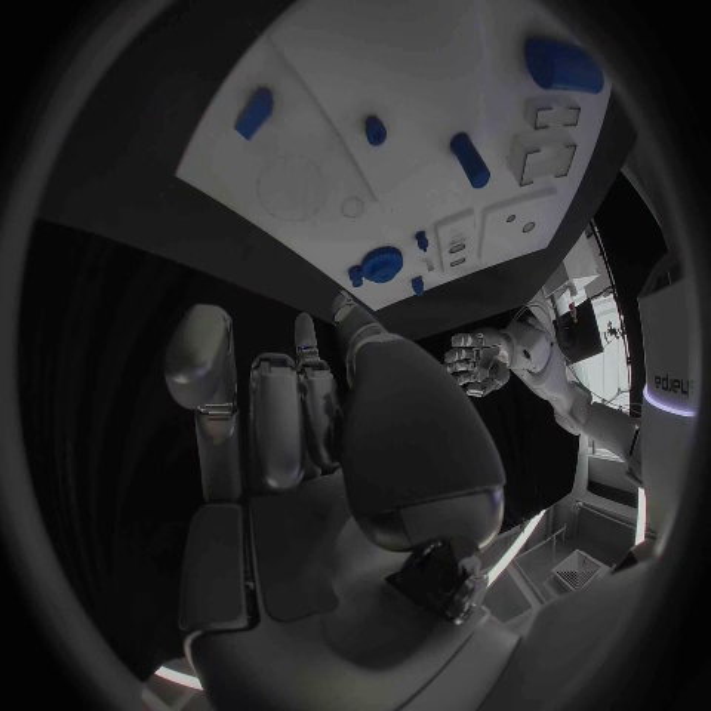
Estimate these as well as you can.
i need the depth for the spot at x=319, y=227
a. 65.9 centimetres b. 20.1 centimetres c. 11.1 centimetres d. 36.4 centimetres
b
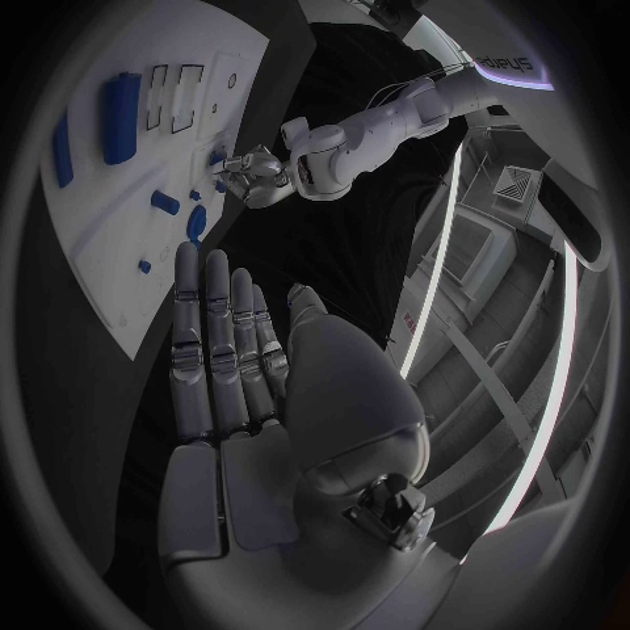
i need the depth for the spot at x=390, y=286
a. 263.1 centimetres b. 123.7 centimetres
b
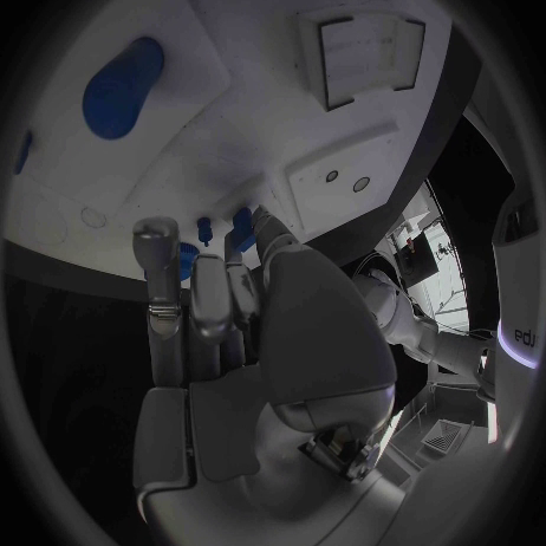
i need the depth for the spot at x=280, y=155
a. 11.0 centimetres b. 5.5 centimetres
a
